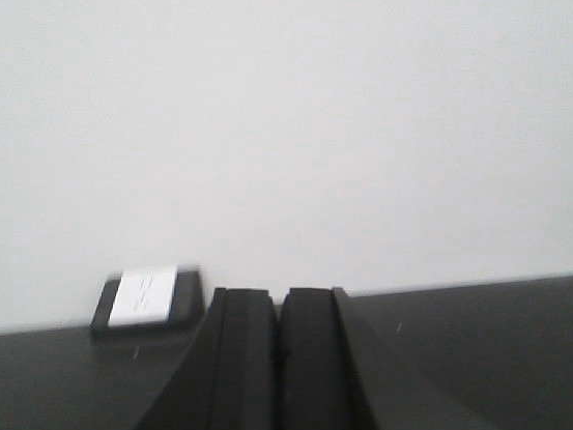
Locate the box with one point.
(x=146, y=297)

